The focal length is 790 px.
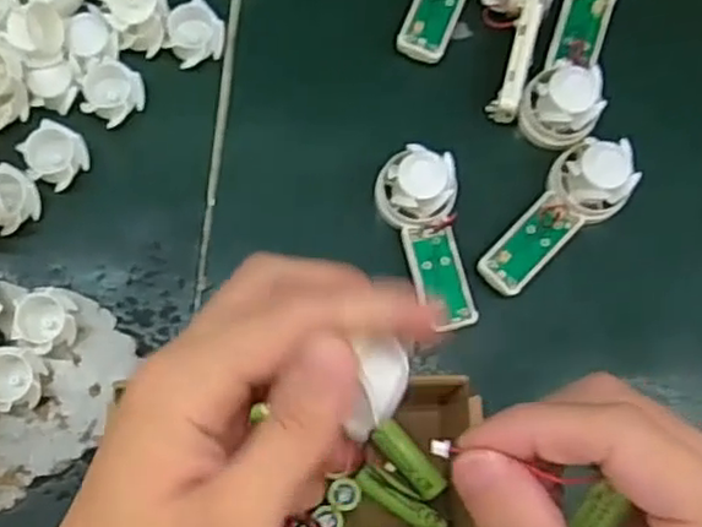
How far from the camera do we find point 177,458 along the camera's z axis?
0.199 meters

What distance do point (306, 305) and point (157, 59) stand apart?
26.4cm

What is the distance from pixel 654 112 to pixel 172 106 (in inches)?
10.98

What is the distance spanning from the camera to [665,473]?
19.3 centimetres

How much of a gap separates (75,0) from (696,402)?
1.241 ft

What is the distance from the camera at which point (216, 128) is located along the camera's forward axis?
0.429 meters

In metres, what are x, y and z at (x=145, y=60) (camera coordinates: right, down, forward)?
(-0.112, -0.106, 0.429)

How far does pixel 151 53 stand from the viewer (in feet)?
1.399

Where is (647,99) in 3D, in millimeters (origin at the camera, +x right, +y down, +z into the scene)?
(170, -92, 491)

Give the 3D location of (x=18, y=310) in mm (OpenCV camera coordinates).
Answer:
(-166, 24, 379)

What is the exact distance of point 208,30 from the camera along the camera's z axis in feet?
1.398

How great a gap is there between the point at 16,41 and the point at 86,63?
1.42 inches

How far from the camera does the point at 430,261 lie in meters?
0.410

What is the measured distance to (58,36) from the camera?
16.02 inches

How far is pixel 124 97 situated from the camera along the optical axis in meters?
0.415

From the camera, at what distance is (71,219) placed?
407mm
